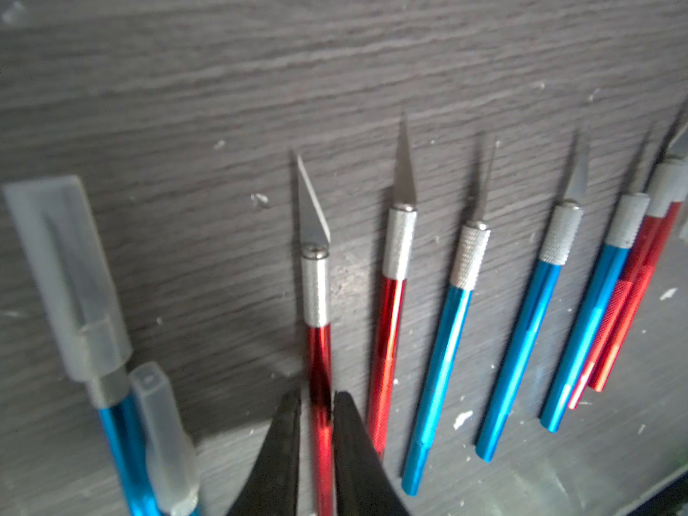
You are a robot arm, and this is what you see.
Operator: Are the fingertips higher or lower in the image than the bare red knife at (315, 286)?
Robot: lower
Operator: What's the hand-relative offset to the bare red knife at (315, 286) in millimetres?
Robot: 1 right, 44 up, 4 forward
